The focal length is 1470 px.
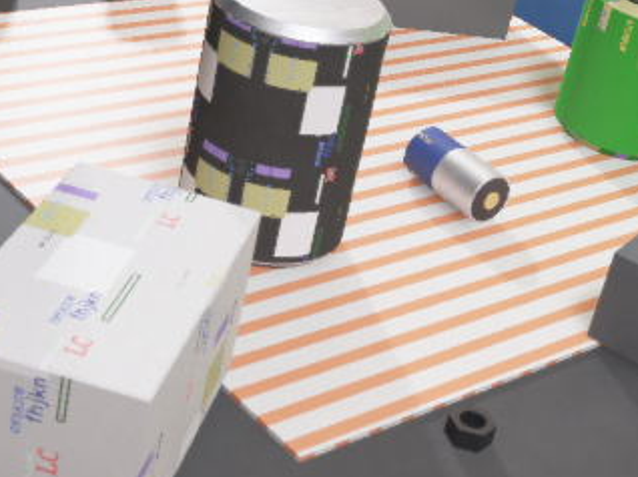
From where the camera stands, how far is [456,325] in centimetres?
60.7

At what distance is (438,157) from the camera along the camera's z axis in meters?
0.691

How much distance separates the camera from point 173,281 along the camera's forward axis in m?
0.469

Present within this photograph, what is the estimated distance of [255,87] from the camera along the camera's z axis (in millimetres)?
574

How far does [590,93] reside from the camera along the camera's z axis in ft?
2.516

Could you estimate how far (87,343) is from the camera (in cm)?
43.2
